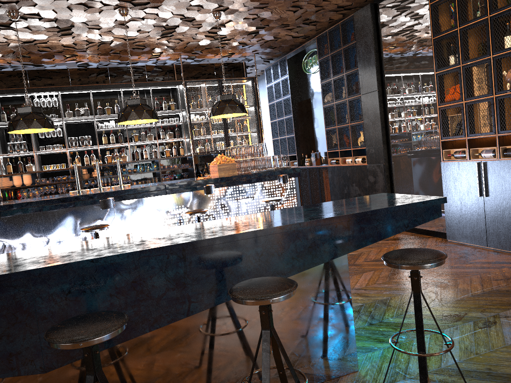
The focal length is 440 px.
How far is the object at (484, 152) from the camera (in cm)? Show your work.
Endpoints: (470, 154), (496, 153)
True size ≈ 31.2 cm
Size in the image = √((496 − 470)² + (154 − 153)²) = 26 px
Depth = focal length × true size / size in the image = 440 × 31.2 / 26 = 528.0 cm
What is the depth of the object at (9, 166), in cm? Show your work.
Endpoints: (8, 158), (9, 173)
True size ≈ 28.6 cm
Size in the image = √((9 − 8)² + (173 − 158)²) = 15 px
Depth = focal length × true size / size in the image = 440 × 28.6 / 15 = 838.9 cm
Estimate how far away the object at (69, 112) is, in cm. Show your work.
Endpoints: (67, 104), (70, 118)
True size ≈ 26.6 cm
Size in the image = √((70 − 67)² + (118 − 104)²) = 14 px
Depth = focal length × true size / size in the image = 440 × 26.6 / 14 = 836.0 cm
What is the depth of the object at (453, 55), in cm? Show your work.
Endpoints: (452, 43), (453, 65)
True size ≈ 27.0 cm
Size in the image = √((453 − 452)² + (65 − 43)²) = 22 px
Depth = focal length × true size / size in the image = 440 × 27.0 / 22 = 540.0 cm
